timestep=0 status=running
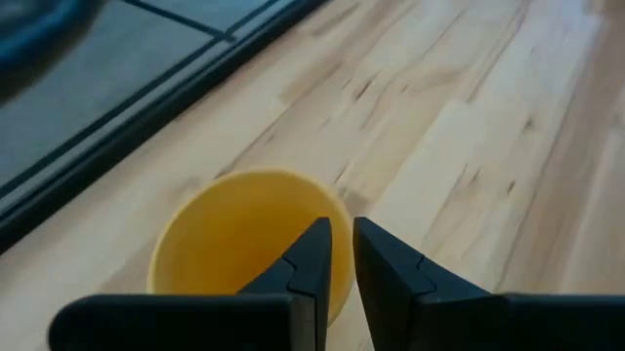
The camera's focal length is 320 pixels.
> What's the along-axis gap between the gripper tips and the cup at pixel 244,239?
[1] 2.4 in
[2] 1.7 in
[2]
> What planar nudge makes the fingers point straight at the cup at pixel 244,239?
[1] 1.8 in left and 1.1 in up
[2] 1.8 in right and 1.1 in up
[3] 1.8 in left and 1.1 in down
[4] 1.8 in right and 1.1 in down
[3]
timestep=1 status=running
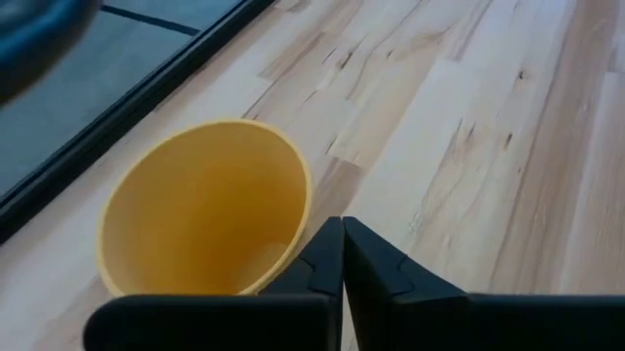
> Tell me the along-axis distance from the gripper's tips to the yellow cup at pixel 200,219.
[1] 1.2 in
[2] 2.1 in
[1]
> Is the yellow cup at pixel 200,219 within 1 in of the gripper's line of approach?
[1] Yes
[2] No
[2]
